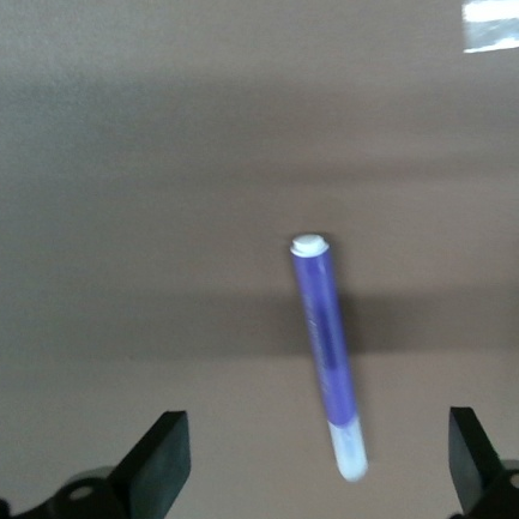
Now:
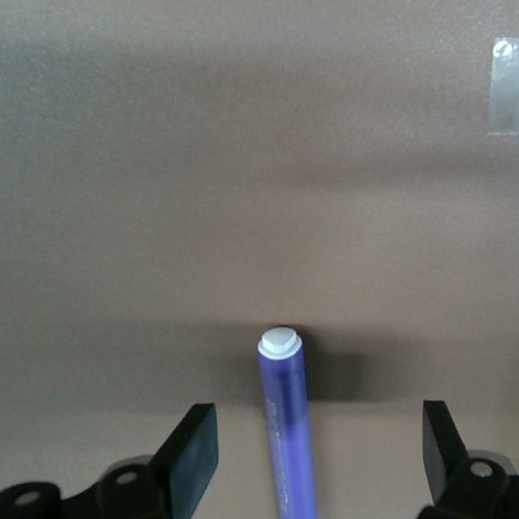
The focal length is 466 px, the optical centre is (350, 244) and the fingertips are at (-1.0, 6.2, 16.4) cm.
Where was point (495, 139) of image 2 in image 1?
[476, 56]
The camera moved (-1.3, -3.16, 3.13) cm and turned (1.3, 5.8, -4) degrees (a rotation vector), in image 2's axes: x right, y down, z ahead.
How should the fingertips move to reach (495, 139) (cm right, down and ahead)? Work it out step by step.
Same point in image 1: (476, 56)
Lens distortion: small
With the camera's turn undone = (476, 56) rotated by (-1.3, -5.8, 4) degrees = (438, 80)
Parallax in y = 80 - 139 = -59 px
Pixels from centre = 80 - 244 = -164 px
Depth = (focal length * move down - pixels from centre * move ahead) / parallax = (466 * (-3.16) - (-164) * 3.13) / (-59) = (-1472.56 - (-513.32)) / (-59) = -959.24 / (-59) = 16.3 cm
Right of the camera = (x - centre x) * depth / focal length = (495 - 350) * 16.3 / 466 = 5.1 cm
Down from the camera = (y - centre y) * depth / focal length = (139 - 244) * 16.3 / 466 = -3.7 cm
From the fingertips = (right, down, depth) - fingertips = (5.1, -3.7, 16.3) - (-1.0, 6.2, 16.4) = (6.1, -9.9, -0.1) cm
Between the fingers? no
